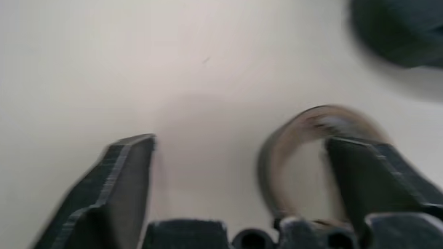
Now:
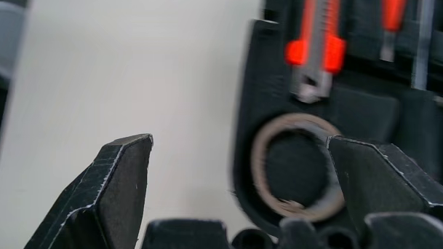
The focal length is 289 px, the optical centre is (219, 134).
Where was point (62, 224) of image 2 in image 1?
on the gripper
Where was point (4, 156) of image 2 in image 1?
[8, 28]
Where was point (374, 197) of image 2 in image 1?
on the gripper
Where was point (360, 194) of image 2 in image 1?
on the gripper
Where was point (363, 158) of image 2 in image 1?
on the gripper
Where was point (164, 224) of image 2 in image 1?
on the gripper
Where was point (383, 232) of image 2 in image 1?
on the gripper
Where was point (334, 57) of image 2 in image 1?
out of view
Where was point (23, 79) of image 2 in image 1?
out of view
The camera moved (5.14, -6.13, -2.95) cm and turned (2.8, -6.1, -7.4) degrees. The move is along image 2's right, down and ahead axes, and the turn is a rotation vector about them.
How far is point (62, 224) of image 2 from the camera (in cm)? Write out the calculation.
Same point in image 1: it moves with the camera, so can't triangulate
Depth by eye ≈ 5.5 cm
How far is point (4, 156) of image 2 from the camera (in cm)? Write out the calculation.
Same point in image 1: (8, 28)
Lens distortion: small
Corrected for the turn = (8, 28) rotated by (-2.8, 6.1, 7.4) degrees = (68, 28)
Shift in y = 28 − 156 = -128 px
Pixels from centre = 28 − 134 = -106 px
Depth = (focal length × move down − pixels from centre × move ahead) ÷ shift = (289 × (-6.13) − (-106) × (-2.95)) ÷ (-128) = (-1771.57 − 312.7) ÷ (-128) = -2084.27 ÷ (-128) = 16.3 cm
